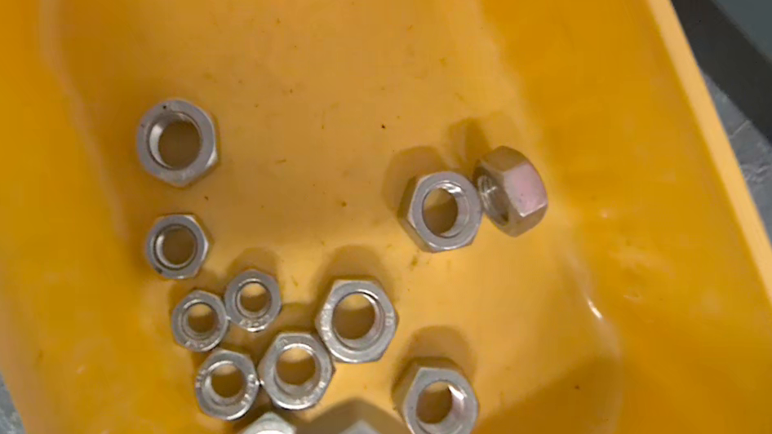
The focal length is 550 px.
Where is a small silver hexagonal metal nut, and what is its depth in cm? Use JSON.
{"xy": [447, 182], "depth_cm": 17.9}
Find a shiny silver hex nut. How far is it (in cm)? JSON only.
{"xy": [512, 192], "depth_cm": 17.3}
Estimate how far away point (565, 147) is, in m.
0.185
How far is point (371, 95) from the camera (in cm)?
18.5
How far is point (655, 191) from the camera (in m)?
0.159
